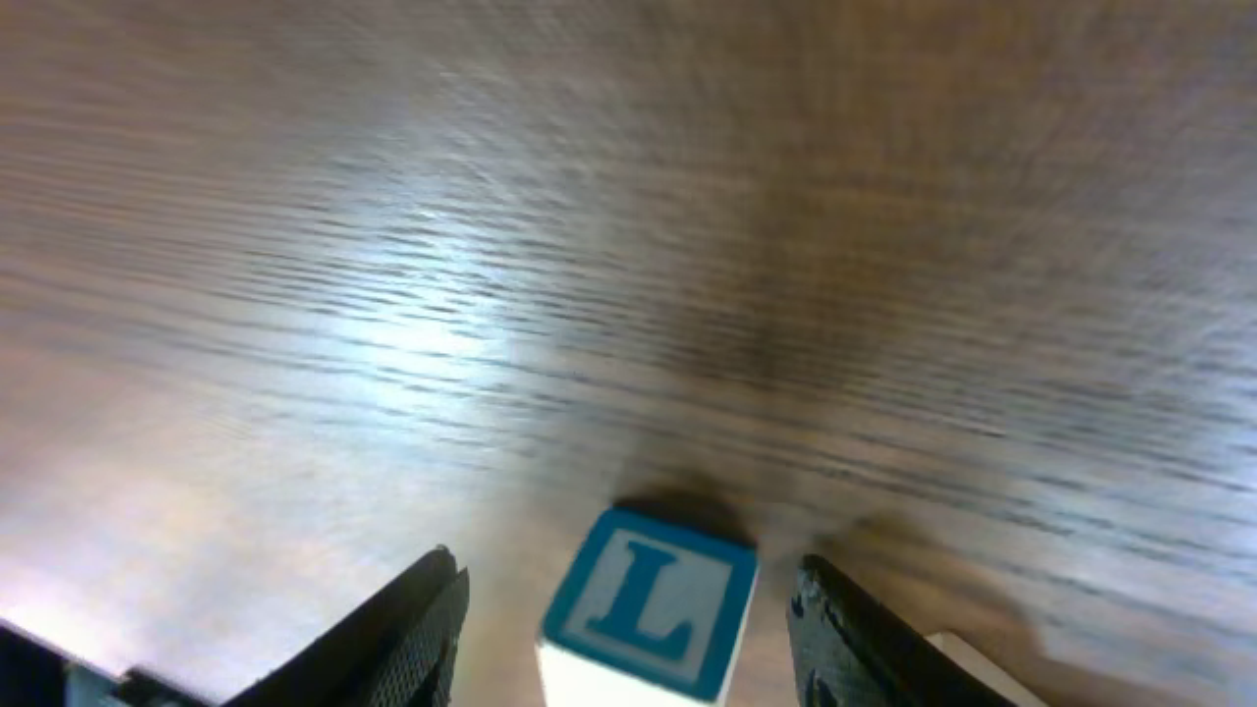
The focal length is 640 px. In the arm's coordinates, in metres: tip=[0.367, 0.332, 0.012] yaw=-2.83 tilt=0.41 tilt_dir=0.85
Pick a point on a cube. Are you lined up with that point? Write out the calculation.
Cube: pixel (639, 639)
Where the gripper would land: (665, 485)
Offset right in the image ≈ 0.004 m
Offset up in the image ≈ -0.008 m
Image right, in the arm's axes = (cos(yaw), sin(yaw)) = (cos(-2.83), sin(-2.83)) = (-0.952, -0.307)
Image up, in the arm's axes = (-sin(yaw), cos(yaw)) = (0.307, -0.952)
Move = offset right × image right + offset up × image up = 0.004 × (-0.952, -0.307) + (-0.008) × (0.307, -0.952) = (-0.006, 0.006) m
Goal = tip + move = (0.367, 0.332) + (-0.006, 0.006) = (0.361, 0.338) m
Length of the move = √((-0.006)² + 0.006²) = 0.008 m
Lined up (within 0.02 m)? 0.008 < 0.02, so yes
